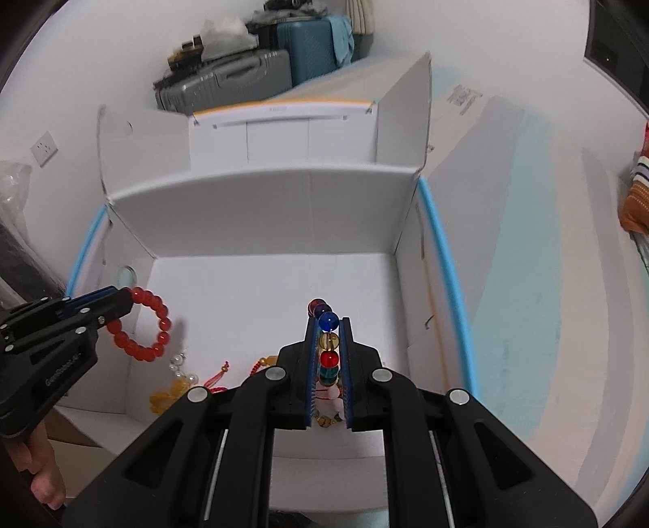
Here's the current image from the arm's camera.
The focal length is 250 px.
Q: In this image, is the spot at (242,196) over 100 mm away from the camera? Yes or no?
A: Yes
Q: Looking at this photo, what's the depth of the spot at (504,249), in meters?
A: 0.302
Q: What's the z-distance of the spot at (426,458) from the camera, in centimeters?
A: 4.1
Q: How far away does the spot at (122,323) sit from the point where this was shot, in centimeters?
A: 21.5
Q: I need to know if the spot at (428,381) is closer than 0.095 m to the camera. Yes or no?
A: No
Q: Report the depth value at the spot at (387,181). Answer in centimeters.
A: 20.2
